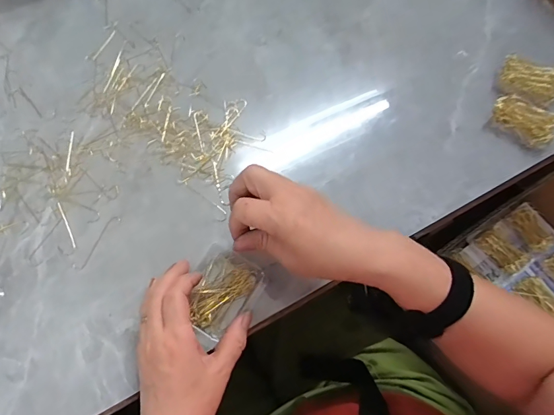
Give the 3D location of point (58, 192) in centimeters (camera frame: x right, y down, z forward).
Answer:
(-23.0, -1.5, 38.5)

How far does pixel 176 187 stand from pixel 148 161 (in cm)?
4.4

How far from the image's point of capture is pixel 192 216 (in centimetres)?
39.5

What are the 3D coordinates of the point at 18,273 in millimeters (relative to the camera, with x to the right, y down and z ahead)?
(-249, 64, 348)

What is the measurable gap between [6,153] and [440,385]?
597mm

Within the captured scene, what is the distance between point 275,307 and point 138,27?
39.7 cm

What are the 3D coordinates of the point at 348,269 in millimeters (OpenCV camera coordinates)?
(55, 48, 300)

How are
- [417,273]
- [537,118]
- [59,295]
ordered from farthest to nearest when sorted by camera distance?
1. [537,118]
2. [59,295]
3. [417,273]

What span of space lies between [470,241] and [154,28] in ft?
1.878

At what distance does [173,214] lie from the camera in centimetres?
39.4

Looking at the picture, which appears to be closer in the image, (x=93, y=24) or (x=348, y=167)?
(x=348, y=167)

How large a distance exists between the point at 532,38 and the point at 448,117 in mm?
189

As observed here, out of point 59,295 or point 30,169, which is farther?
point 30,169

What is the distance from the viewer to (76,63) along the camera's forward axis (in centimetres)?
46.1

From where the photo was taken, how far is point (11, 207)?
0.374m

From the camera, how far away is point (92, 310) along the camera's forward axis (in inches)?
13.52

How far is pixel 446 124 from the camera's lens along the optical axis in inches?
19.24

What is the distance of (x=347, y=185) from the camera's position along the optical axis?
430mm

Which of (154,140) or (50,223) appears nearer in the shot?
(50,223)

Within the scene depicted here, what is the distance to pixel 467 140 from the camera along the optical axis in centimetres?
48.7

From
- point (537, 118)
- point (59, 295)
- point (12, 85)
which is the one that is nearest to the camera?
point (59, 295)

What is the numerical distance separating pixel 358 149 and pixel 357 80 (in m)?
0.113

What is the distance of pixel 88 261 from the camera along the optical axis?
1.188 ft
